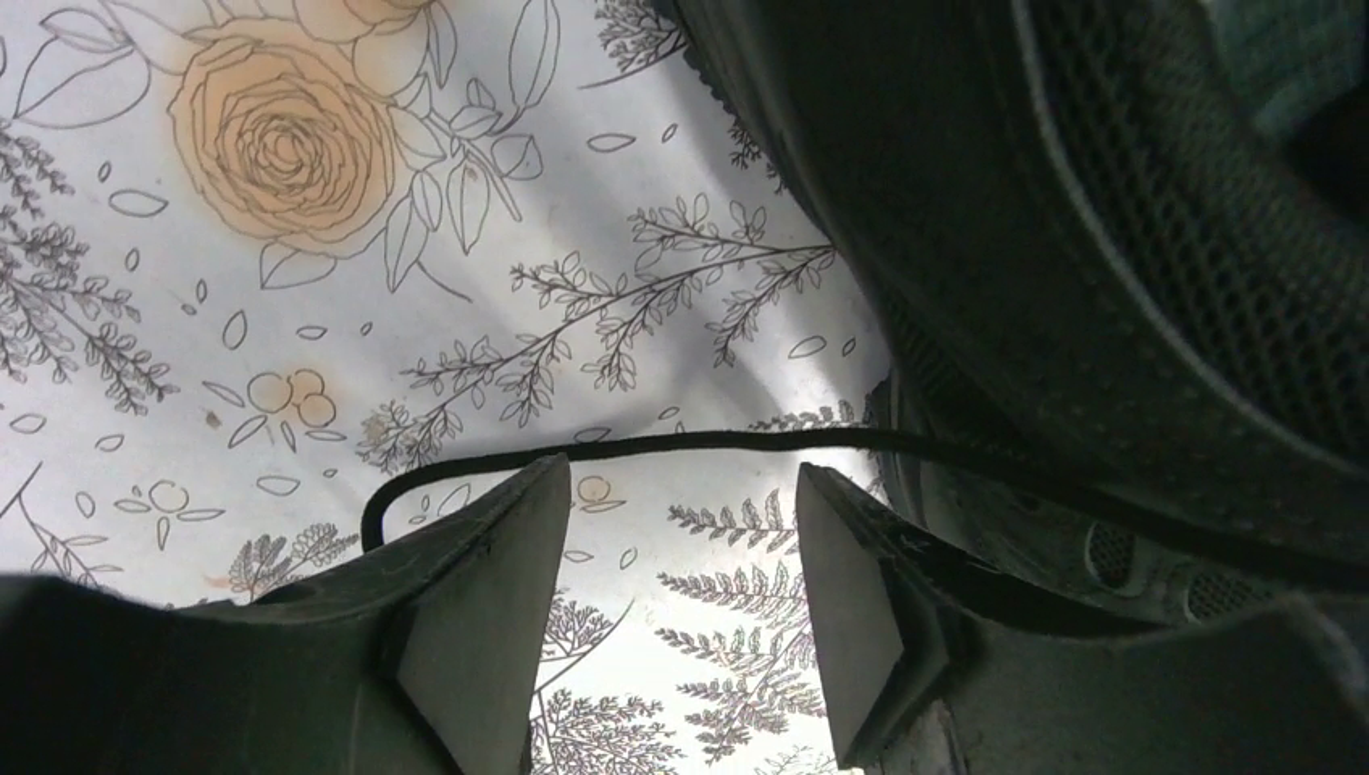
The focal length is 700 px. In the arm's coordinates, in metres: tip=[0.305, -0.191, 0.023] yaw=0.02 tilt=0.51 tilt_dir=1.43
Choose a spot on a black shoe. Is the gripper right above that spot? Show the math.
Black shoe: at (1105, 259)
Spot straight below the gripper: (673, 457)
Offset right in the picture: about 0.032 m
Offset up in the picture: about 0.060 m
Picture right, in the arm's axes = (cos(yaw), sin(yaw)) = (cos(0.02), sin(0.02)) = (1.000, 0.020)
Picture up, in the arm's axes = (-sin(yaw), cos(yaw)) = (-0.020, 1.000)
Move = offset right * picture right + offset up * picture up = 0.032 * (1.000, 0.020) + 0.060 * (-0.020, 1.000) = (0.031, 0.061) m
New position = tip + move = (0.305, -0.191) + (0.031, 0.061) = (0.336, -0.130) m
Distance to move = sqrt(0.031^2 + 0.061^2) = 0.068 m
Lined up (within 0.02 m)? 0.068 >= 0.02, so no
